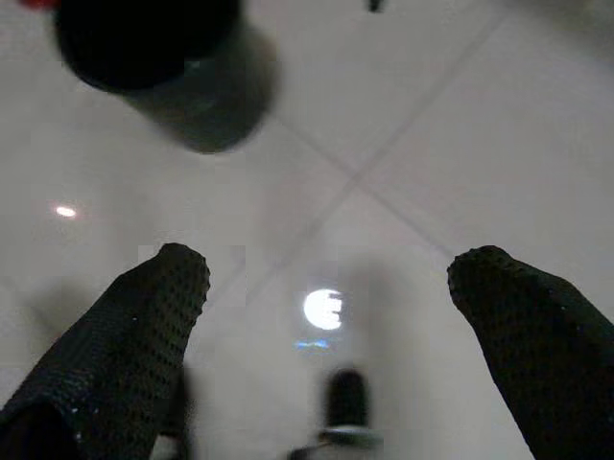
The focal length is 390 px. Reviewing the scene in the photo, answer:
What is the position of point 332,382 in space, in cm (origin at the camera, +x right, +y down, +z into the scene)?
(4.4, 24.9, 61.6)

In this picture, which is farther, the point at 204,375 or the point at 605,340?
the point at 204,375

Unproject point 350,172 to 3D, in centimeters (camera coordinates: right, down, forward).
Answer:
(8.0, -9.2, 67.5)

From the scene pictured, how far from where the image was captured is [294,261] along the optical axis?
0.659 meters

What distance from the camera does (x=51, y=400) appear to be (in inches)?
2.14

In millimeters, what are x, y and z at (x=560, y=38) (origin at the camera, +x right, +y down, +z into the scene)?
(550, -402, 829)

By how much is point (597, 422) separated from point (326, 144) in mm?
655

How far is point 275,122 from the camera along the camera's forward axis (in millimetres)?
717

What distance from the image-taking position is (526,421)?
7.6 centimetres

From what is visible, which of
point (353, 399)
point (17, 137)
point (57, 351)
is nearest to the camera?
point (57, 351)

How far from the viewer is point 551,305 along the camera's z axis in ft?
0.230

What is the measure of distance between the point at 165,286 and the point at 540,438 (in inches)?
3.07

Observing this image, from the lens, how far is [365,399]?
60.2 centimetres

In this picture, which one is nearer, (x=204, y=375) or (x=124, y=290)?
(x=124, y=290)

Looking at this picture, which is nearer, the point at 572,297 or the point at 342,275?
the point at 572,297

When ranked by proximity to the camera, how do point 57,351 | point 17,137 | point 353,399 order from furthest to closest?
point 17,137, point 353,399, point 57,351

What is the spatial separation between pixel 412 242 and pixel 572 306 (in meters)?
0.592

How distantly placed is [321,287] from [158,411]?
1.900ft

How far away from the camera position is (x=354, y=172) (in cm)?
67.5

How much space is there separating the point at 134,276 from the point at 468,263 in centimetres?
7.7

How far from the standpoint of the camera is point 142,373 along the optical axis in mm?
68

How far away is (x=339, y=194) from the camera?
0.671 meters
